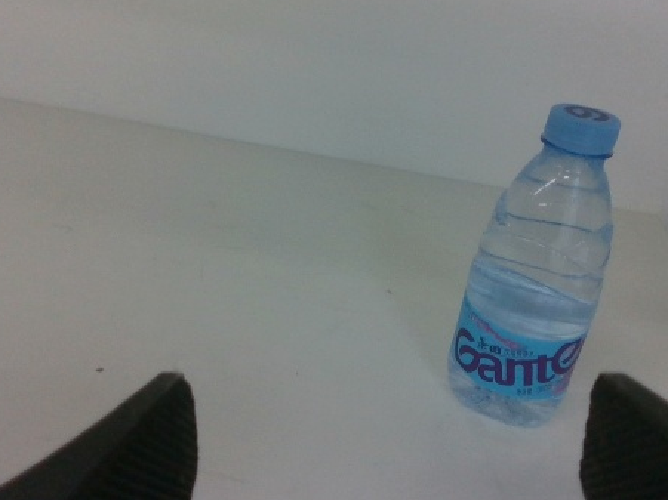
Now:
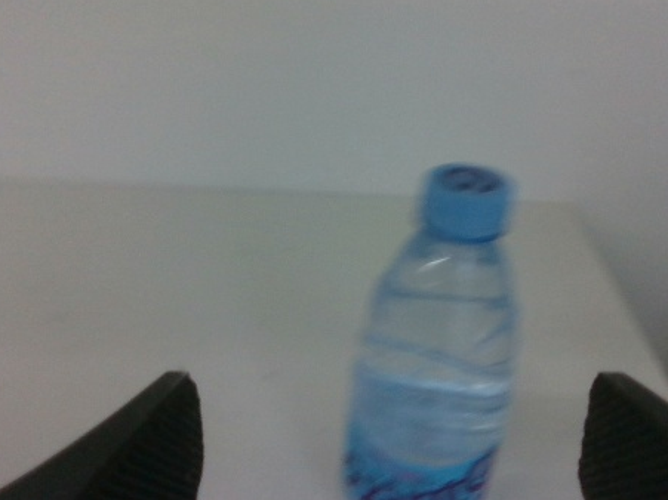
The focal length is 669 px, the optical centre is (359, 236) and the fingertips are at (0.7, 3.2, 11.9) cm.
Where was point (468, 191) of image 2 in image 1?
[584, 119]
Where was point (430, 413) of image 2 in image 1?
[532, 297]
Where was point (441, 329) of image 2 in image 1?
[551, 225]
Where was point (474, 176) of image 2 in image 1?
[590, 111]
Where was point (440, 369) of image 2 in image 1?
[546, 259]
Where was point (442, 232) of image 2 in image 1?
[559, 149]
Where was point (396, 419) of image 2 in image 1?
[504, 297]
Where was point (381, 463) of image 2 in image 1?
[487, 332]
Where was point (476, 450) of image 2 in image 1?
[566, 336]
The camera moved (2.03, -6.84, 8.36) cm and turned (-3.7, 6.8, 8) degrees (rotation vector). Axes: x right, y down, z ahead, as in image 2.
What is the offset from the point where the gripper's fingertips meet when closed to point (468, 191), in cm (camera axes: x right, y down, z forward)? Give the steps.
Same point in image 1: (584, 119)
Lens distortion: small
Corrected for the turn = (584, 119) rotated by (3.7, -6.8, -8) degrees = (481, 54)
Disparity in y = 54 - 191 = -137 px
Pixels from centre = 54 - 236 = -182 px
Depth = (focal length * move down - pixels from centre * move ahead) / disparity = (669 * (-6.84) - (-182) * 8.36) / (-137) = (-4575.96 - (-1521.52)) / (-137) = -3054.44 / (-137) = 22.3 cm
Right of the camera = (x - centre x) * depth / focal length = (468 - 359) * 22.3 / 669 = 3.6 cm
Down from the camera = (y - centre y) * depth / focal length = (191 - 236) * 22.3 / 669 = -1.5 cm
Offset = (right, down, depth) - fingertips = (3.6, -1.5, 22.3) - (0.7, 3.2, 11.9) = (2.9, -4.7, 10.4) cm
Between the fingers? no
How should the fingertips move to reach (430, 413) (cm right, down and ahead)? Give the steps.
Same point in image 1: (532, 297)
Lens distortion: small
Corrected for the turn = (532, 297) rotated by (3.7, -6.8, -8) degrees = (453, 234)
Disparity in y = 234 - 413 = -179 px
Pixels from centre = 234 - 236 = -2 px
Depth = (focal length * move down - pixels from centre * move ahead) / disparity = (669 * (-6.84) - (-2) * 8.36) / (-179) = (-4575.96 - (-16.72)) / (-179) = -4559.24 / (-179) = 25.5 cm
Right of the camera = (x - centre x) * depth / focal length = (430 - 359) * 25.5 / 669 = 2.7 cm
Down from the camera = (y - centre y) * depth / focal length = (413 - 236) * 25.5 / 669 = 6.7 cm
Offset = (right, down, depth) - fingertips = (2.7, 6.7, 25.5) - (0.7, 3.2, 11.9) = (2.0, 3.5, 13.6) cm
Between the fingers? no
